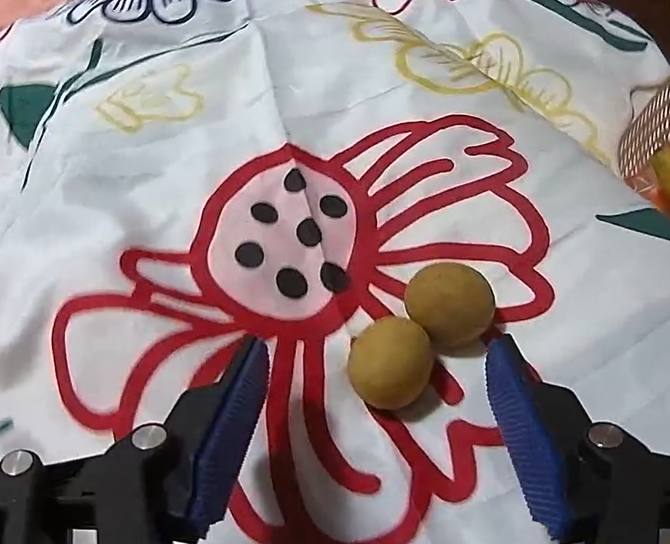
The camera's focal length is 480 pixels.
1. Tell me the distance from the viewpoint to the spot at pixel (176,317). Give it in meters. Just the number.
0.158
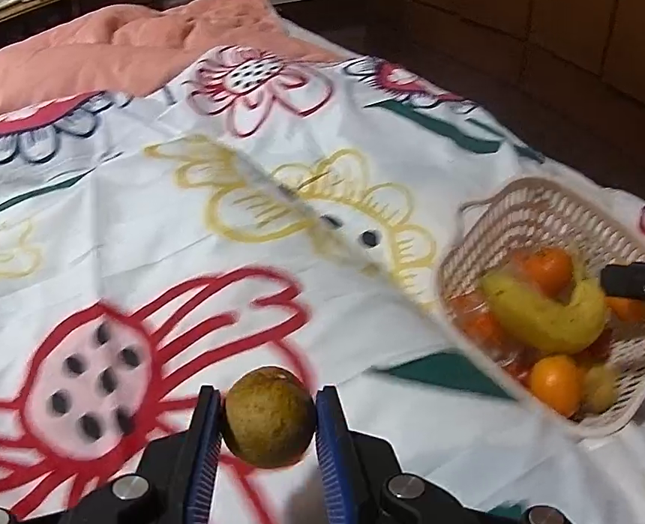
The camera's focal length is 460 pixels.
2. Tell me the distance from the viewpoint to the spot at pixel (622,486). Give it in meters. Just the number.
0.151
